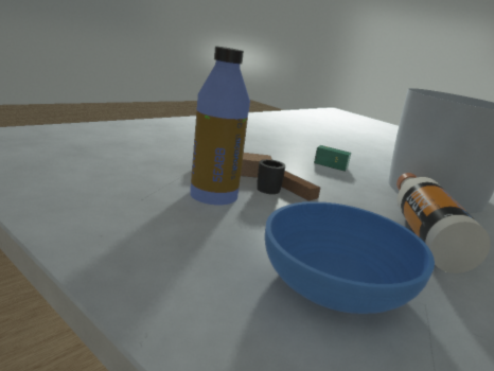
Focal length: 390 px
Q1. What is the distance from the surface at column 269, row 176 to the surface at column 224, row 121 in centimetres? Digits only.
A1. 10.7

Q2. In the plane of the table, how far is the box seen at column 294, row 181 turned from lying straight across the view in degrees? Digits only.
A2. 50

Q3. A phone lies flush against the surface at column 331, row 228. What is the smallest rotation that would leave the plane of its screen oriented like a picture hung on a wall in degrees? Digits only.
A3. 32

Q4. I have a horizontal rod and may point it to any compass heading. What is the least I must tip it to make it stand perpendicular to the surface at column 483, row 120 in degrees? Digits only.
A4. 0

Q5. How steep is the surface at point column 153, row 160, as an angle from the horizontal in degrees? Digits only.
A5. 0

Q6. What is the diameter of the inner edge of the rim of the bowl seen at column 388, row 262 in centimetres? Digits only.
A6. 13.1

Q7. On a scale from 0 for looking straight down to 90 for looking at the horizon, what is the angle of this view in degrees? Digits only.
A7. 69

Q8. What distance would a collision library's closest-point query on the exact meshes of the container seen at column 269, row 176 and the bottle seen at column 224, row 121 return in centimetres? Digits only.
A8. 3.2

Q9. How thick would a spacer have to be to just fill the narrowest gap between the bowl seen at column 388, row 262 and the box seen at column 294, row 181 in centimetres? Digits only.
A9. 10.3

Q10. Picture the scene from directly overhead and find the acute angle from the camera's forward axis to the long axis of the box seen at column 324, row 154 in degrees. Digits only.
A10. 67

